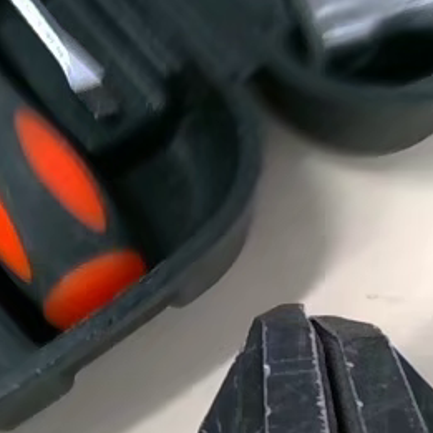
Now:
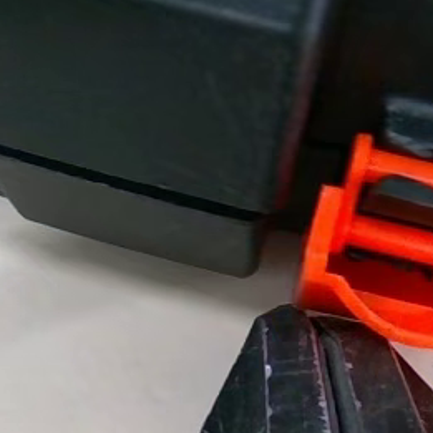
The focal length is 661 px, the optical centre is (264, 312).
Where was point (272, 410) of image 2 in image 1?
on the gripper
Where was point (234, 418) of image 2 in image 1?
on the gripper
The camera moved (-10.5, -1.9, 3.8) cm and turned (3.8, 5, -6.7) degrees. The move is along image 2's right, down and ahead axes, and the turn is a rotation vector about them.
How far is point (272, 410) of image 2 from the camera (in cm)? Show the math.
Match in image 1: it moves with the camera, so can't triangulate
Depth ≈ 6.8 cm
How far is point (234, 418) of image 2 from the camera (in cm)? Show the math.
Match in image 1: it moves with the camera, so can't triangulate
Depth ≈ 7.0 cm
